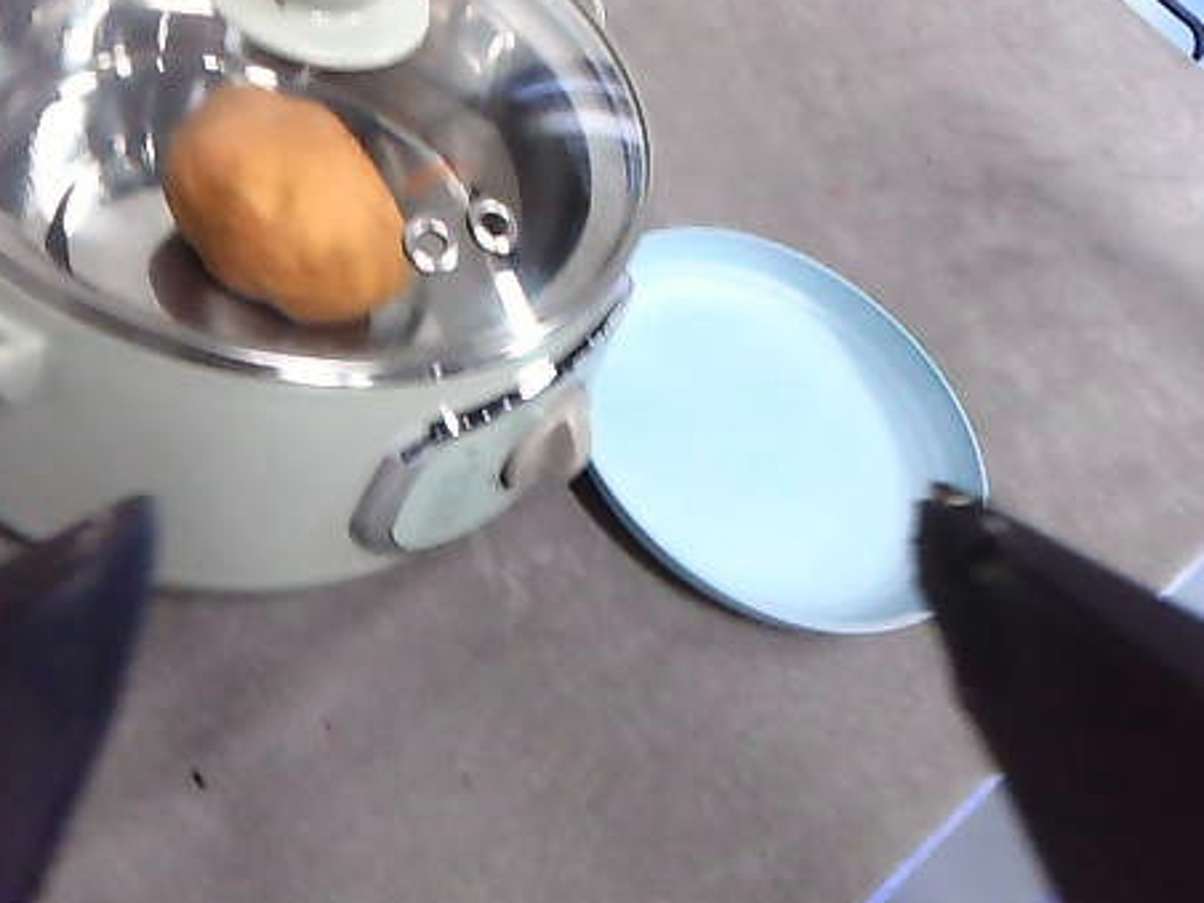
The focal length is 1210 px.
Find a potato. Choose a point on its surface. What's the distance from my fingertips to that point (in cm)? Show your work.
Where the fingertips would meet: at (541, 527), depth ≈ 13.3 cm
Potato: at (283, 203), depth ≈ 38.8 cm
Forward = object depth - fingertip depth = 38.8 - 13.3 = 25.5 cm
Right of the fingertips ≈ -8.3 cm
Down from the fingertips ≈ -5.2 cm
Total distance = √(forward² + right² + down²) = √(25.5² + (-8.3)² + (-5.2)²) = 27.3 cm
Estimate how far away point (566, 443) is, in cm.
37.9
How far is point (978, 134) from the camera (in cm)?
76.4
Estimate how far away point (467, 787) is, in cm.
39.1
